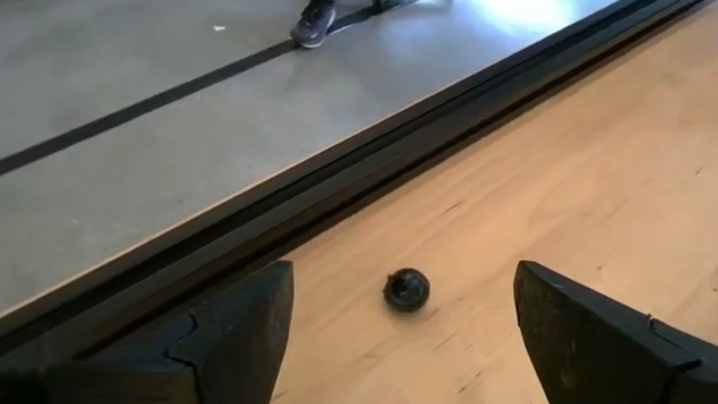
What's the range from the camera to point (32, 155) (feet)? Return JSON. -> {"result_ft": 4.3}
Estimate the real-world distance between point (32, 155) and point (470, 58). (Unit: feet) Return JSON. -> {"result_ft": 4.9}
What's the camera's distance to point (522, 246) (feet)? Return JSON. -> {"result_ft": 0.5}
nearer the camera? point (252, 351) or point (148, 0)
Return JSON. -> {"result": "point (252, 351)"}
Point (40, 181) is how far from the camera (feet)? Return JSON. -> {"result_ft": 4.1}
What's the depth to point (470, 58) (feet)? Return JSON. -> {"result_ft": 5.1}
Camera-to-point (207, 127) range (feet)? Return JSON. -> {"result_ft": 4.5}
